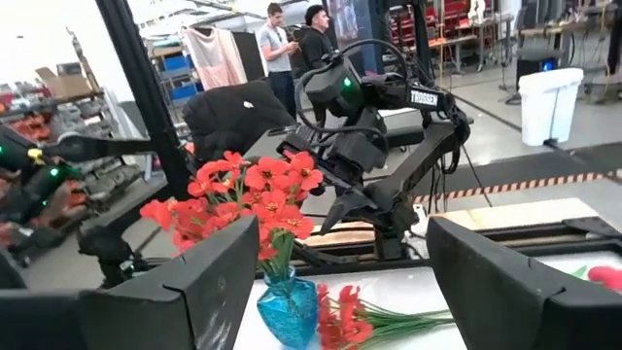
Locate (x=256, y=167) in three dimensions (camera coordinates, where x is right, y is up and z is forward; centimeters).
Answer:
(-6.0, 1.0, 32.1)

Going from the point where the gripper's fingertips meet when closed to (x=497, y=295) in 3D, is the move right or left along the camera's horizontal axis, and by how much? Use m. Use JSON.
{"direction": "right", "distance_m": 0.032}

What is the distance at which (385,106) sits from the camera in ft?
1.57

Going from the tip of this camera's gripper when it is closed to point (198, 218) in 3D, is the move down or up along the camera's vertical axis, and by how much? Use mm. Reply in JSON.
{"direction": "down", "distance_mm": 29}

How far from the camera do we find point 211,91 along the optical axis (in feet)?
5.78

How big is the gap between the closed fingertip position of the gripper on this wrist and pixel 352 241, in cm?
58.3

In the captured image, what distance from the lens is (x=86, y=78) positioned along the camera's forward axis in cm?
341.7

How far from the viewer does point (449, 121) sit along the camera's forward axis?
60.0 cm

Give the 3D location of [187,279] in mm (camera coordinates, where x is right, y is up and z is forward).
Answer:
(-26, -21, 63)

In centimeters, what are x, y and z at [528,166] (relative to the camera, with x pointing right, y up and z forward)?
(186.1, 9.4, 271.6)

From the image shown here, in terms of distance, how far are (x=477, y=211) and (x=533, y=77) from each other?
10.055 feet

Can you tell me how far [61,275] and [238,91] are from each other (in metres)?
2.06

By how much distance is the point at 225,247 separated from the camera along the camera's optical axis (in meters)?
0.08

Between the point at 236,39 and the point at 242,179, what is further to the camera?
the point at 236,39

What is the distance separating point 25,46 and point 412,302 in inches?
172.18

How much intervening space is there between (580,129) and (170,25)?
4.89 meters

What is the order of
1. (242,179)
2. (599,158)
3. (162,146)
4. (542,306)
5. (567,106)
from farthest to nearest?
(567,106) > (599,158) > (162,146) > (242,179) > (542,306)

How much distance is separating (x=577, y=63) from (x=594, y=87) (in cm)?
47.0

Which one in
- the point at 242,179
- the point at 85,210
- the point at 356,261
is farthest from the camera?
the point at 85,210

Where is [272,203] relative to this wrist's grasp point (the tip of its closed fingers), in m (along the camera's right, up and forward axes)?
(-0.052, -0.007, 0.201)

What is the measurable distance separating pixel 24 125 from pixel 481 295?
4.10 m

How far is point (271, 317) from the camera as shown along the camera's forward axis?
1.426 ft

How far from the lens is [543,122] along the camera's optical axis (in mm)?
3007

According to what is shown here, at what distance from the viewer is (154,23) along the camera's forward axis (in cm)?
392.9

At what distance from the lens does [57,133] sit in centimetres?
319.4

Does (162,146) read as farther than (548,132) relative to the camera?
No

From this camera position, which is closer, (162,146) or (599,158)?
(162,146)
